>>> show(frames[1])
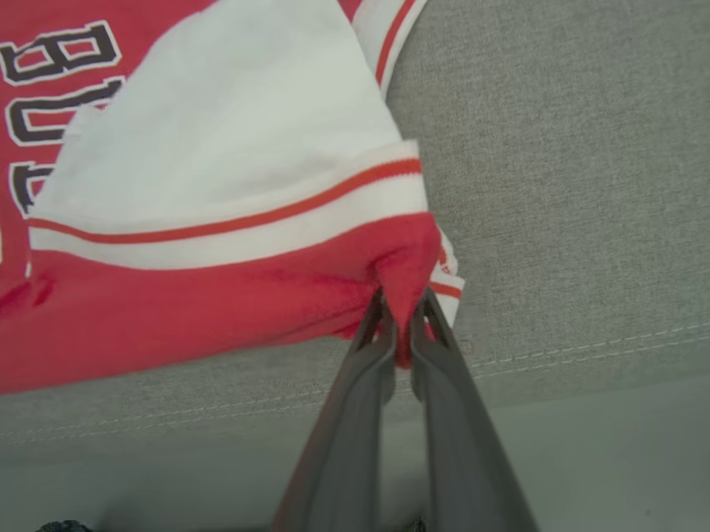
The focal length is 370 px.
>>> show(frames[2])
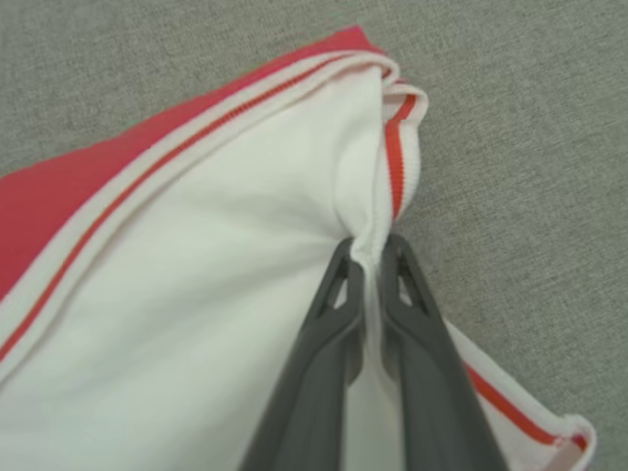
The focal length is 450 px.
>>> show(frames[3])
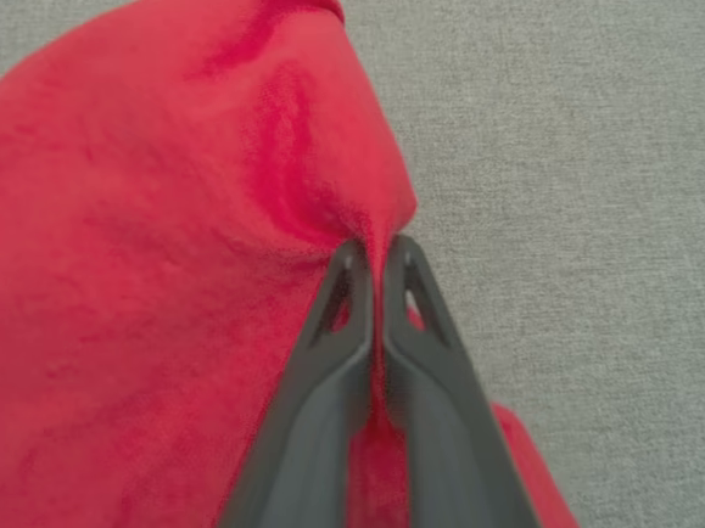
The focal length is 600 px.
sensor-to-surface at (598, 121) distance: 9 inches.
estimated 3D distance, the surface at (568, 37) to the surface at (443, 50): 2 inches.
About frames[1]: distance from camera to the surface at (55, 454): 8 inches.
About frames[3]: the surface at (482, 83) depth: 9 inches.
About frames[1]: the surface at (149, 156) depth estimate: 6 inches.
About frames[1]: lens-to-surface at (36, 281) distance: 6 inches.
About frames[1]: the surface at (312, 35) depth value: 5 inches.
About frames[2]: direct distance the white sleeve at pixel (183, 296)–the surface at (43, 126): 4 inches.
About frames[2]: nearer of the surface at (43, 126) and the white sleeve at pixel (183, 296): The white sleeve at pixel (183, 296).
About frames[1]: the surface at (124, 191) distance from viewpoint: 6 inches.
